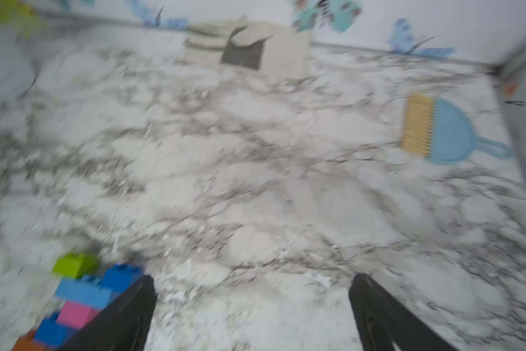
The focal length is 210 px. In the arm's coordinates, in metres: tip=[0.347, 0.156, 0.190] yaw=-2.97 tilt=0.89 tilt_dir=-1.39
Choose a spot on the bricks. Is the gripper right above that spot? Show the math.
Bricks: pixel (83, 290)
Going straight down, the gripper lands at: (250, 277)
Gap right in the image ≈ -0.187 m
Gap up in the image ≈ -0.014 m
Image right, in the arm's axes = (cos(yaw), sin(yaw)) = (cos(-2.97), sin(-2.97)) = (-0.985, -0.171)
Image up, in the arm's axes = (-sin(yaw), cos(yaw)) = (0.171, -0.985)
Move = gap right × image right + gap up × image up = -0.187 × (-0.985, -0.171) + (-0.014) × (0.171, -0.985) = (0.182, 0.046) m
New position = tip + move = (0.347, 0.156) + (0.182, 0.046) = (0.529, 0.202) m
Length of the move = √(0.182² + 0.046²) = 0.188 m
Lined up (within 0.02 m)? 0.188 ≥ 0.02, so no
